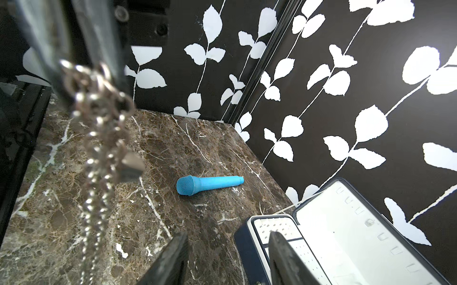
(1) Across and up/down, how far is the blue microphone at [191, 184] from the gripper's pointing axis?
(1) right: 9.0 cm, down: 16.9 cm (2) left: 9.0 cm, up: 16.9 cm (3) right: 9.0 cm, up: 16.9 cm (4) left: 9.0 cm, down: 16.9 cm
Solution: 4
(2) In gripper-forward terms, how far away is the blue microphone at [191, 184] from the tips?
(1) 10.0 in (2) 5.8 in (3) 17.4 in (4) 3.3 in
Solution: 1
